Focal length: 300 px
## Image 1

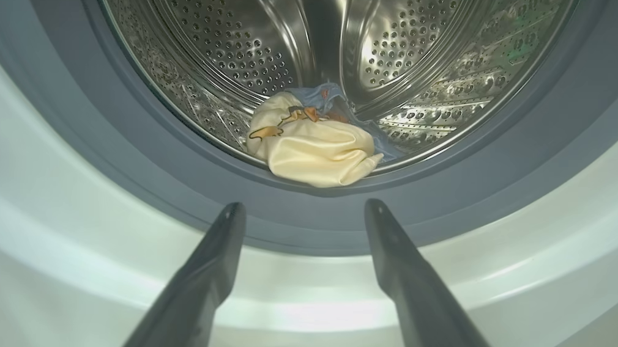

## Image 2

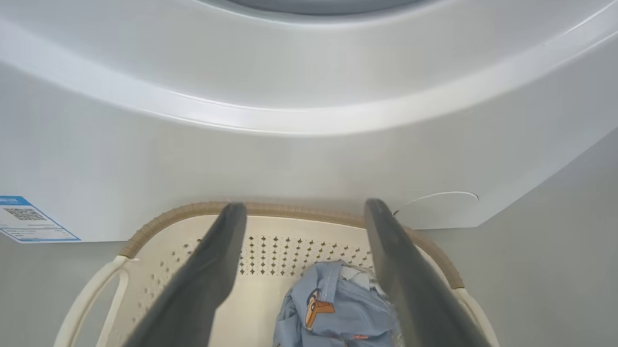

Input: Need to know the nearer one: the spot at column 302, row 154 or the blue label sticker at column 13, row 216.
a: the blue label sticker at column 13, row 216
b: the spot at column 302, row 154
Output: b
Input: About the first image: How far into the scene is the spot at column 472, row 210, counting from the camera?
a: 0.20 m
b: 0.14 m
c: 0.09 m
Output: a
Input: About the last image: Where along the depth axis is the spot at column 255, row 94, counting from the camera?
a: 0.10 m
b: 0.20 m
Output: b
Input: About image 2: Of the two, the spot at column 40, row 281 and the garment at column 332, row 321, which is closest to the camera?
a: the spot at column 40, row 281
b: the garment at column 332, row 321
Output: b
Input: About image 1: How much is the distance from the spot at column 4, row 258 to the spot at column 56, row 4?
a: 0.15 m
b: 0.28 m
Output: a
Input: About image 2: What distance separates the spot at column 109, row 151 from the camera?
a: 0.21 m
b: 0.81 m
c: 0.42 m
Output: a
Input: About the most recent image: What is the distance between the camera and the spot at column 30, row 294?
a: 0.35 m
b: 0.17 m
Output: a
